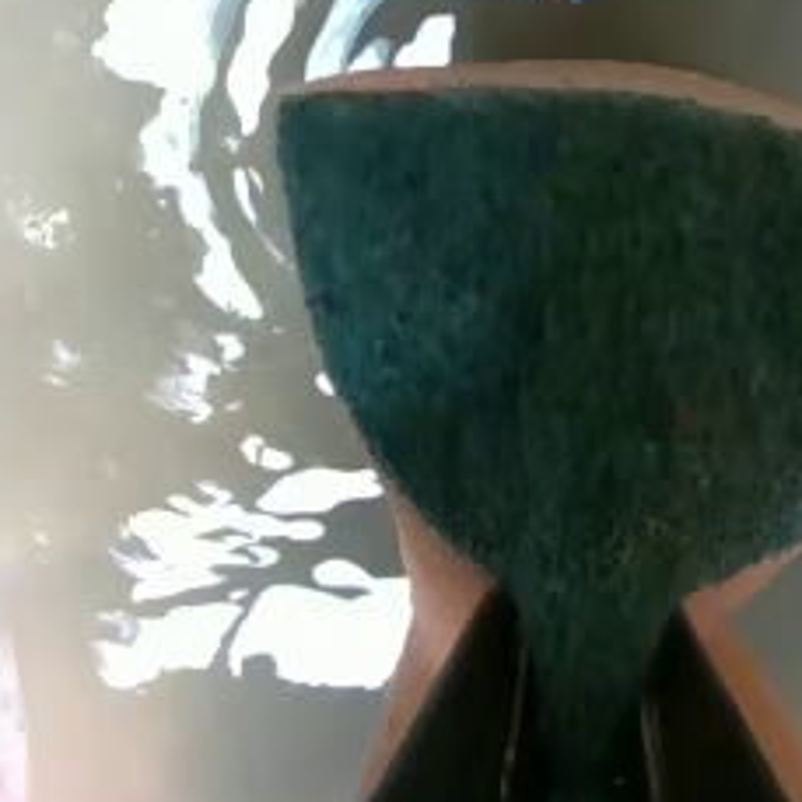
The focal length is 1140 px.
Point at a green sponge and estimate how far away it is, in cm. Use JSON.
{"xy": [660, 292], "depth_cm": 8.5}
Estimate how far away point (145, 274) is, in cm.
14.3
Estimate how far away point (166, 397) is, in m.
0.15
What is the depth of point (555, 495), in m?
0.08
